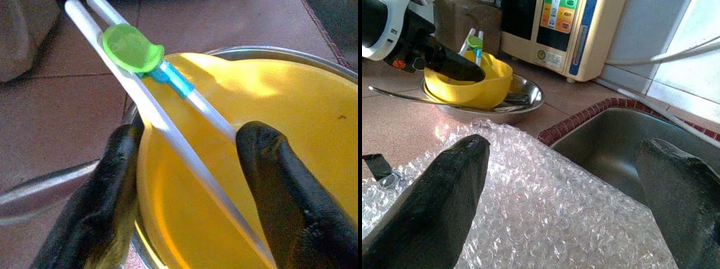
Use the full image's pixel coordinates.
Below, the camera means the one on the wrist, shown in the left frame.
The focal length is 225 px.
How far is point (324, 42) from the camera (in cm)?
21.3
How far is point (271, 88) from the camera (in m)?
0.14
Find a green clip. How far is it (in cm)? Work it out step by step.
Pixel: (131, 49)
Opposite edges: (104, 32), (157, 67)
Size in the image = √((157 - 104)² + (67 - 32)²) = 64 px
True size ≈ 3.0 cm
Depth = focal length × true size / size in the image = 225 × 3.0 / 64 = 10.5 cm
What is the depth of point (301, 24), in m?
0.23
